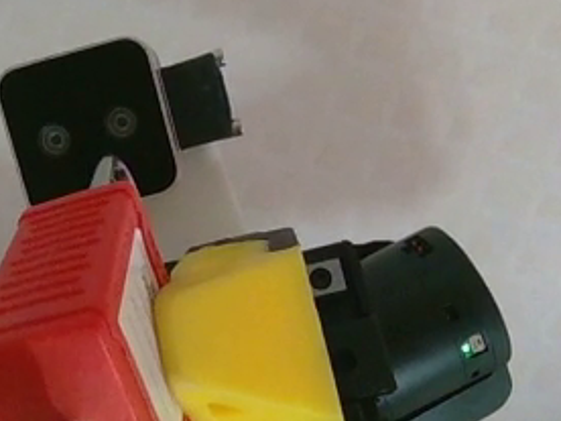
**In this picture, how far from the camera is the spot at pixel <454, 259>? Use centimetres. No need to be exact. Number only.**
28

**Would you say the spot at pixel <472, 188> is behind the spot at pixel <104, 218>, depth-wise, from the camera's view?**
Yep

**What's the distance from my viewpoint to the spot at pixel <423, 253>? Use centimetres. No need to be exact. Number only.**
28

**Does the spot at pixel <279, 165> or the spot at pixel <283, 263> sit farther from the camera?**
spot at pixel <279, 165>

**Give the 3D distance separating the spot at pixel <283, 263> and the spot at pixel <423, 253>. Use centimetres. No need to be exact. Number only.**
15

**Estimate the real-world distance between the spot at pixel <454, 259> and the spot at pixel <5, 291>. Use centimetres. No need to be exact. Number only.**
20

